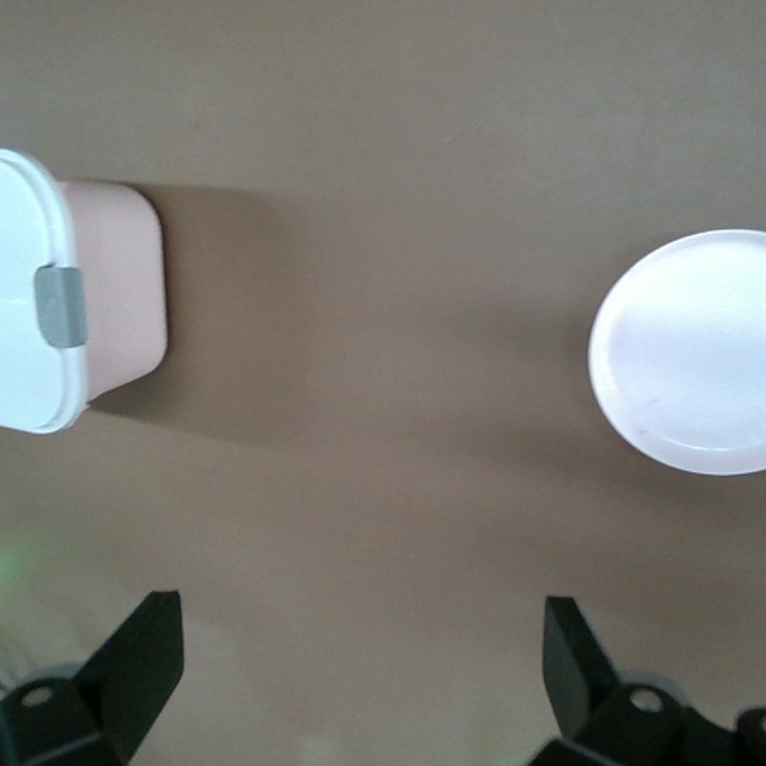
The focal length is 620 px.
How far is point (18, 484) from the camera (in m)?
0.80
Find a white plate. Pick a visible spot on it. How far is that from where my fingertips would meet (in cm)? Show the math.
Where the fingertips would meet: at (369, 610), depth ≈ 16.4 cm
White plate: at (730, 342), depth ≈ 46.0 cm
Ahead = object depth - fingertip depth = 46.0 - 16.4 = 29.6 cm
Right of the fingertips ≈ 25.1 cm
Down from the fingertips ≈ -9.3 cm
Straight-line distance = √(ahead² + right² + down²) = √(29.6² + 25.1² + (-9.3)²) = 39.9 cm
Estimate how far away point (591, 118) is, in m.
0.46
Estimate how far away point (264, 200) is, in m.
0.58
